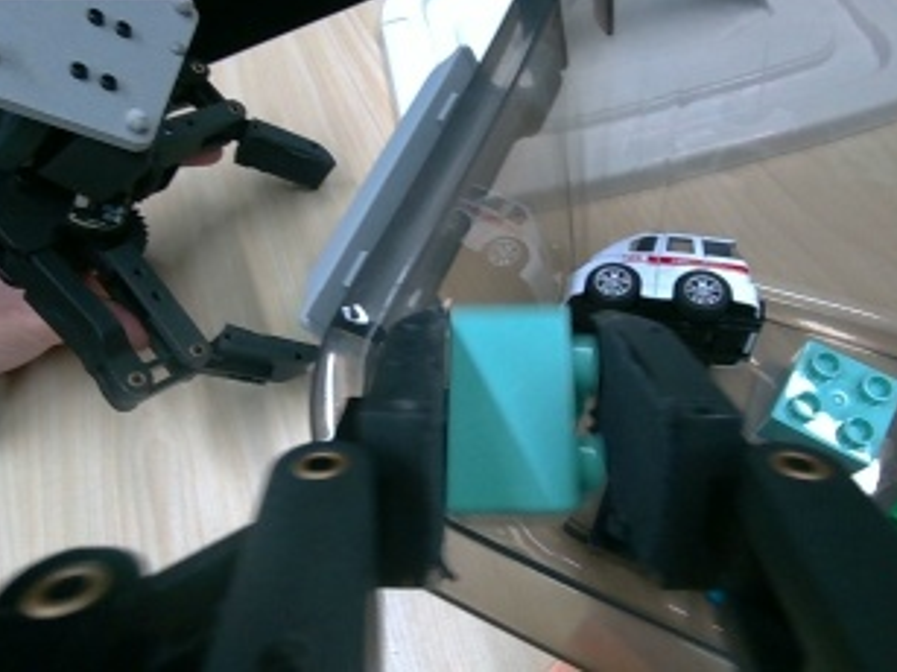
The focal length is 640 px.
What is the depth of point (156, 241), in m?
0.303
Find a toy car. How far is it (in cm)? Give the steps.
Pixel: (661, 276)
Edge pixels: (586, 264), (764, 313)
Size in pixels = √((764 − 586)² + (313 − 264)²) = 185 px
True size ≈ 5.7 cm
Distance = focal length × true size ÷ size in pixels = 640 × 5.7 ÷ 185 = 19.7 cm
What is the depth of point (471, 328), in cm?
9.8
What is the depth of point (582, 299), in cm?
20.8
